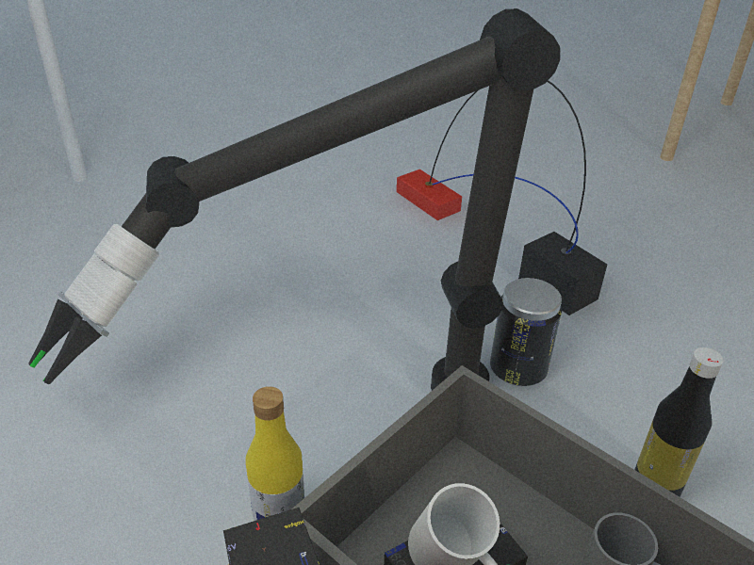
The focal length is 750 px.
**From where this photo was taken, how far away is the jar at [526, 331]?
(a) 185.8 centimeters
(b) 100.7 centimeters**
(b)

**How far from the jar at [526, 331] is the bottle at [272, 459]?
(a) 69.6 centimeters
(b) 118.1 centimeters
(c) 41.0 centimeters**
(c)

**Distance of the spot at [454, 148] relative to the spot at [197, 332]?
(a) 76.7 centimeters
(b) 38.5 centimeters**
(a)

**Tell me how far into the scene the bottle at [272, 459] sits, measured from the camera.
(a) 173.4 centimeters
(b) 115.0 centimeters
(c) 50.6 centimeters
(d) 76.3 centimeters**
(d)

